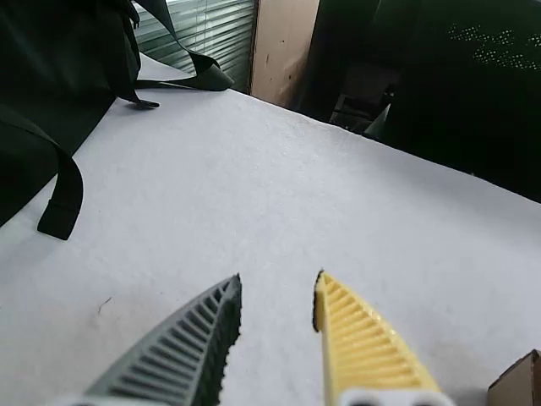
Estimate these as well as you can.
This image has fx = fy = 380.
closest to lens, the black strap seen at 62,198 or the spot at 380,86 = The black strap seen at 62,198.
